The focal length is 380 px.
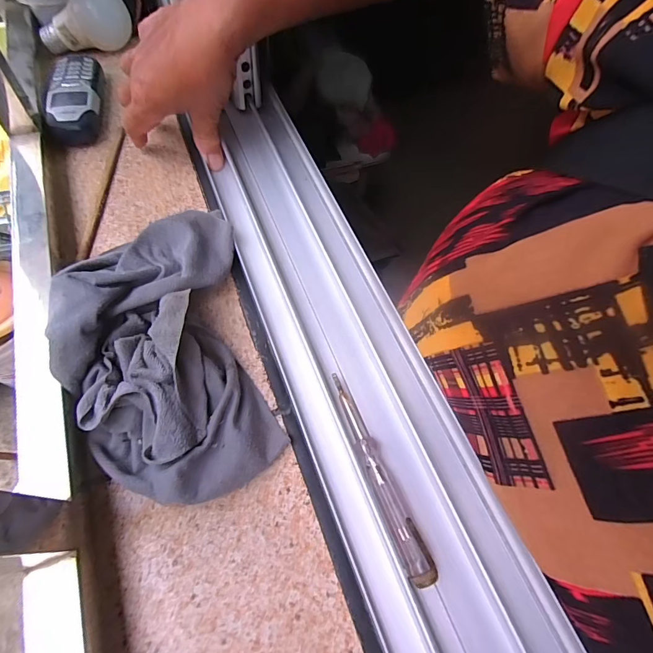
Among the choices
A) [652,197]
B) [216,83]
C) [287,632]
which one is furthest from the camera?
[216,83]

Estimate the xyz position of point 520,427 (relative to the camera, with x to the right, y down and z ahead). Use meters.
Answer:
(0.085, 0.044, 0.167)

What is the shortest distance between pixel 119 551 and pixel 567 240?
0.915 ft

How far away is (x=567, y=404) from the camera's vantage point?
15.2 centimetres

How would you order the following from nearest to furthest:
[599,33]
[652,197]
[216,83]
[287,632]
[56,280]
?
[652,197] < [599,33] < [287,632] < [56,280] < [216,83]

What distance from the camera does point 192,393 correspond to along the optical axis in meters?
0.242

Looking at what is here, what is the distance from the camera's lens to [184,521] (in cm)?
22.8

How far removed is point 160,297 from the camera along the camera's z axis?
258 mm

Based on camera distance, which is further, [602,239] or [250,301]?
[250,301]

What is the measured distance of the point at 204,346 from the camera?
259 mm

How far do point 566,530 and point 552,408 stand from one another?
5.1 cm

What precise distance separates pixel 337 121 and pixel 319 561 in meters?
0.980

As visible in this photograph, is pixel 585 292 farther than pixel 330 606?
No

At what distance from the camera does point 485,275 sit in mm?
169

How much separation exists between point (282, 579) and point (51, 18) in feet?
1.949

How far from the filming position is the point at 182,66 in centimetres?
26.6

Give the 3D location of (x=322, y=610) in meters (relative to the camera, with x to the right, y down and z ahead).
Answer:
(-0.002, 0.156, 0.209)

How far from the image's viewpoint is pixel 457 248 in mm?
186

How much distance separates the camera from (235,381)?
0.807 feet

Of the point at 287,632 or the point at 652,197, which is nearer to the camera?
the point at 652,197

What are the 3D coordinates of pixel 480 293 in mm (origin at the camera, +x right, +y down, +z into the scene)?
(69, -15, 170)

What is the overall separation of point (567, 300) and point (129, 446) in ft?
0.828

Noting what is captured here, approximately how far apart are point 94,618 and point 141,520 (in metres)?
0.049
